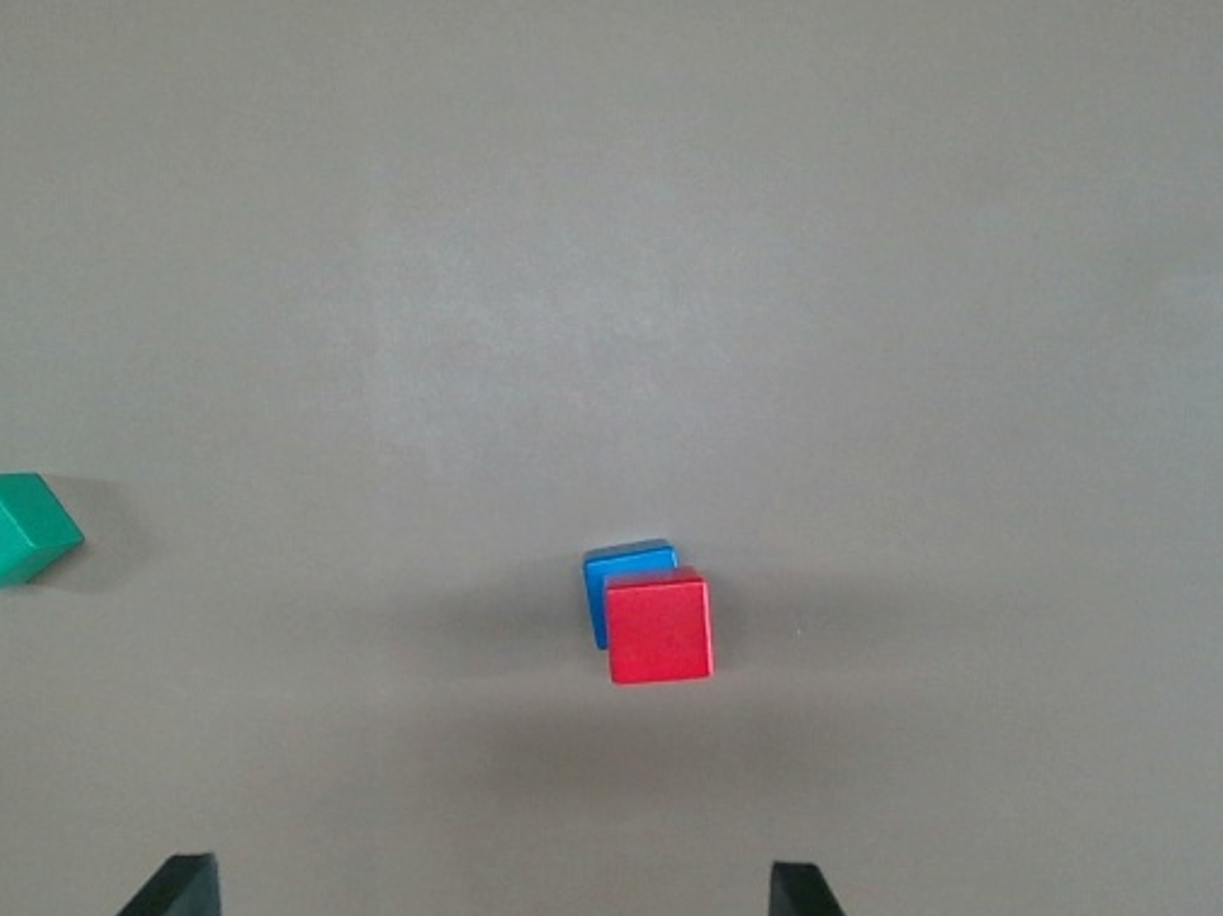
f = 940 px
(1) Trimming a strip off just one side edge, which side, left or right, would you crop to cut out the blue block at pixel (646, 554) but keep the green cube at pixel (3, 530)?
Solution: right
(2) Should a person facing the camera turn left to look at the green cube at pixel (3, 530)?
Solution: no
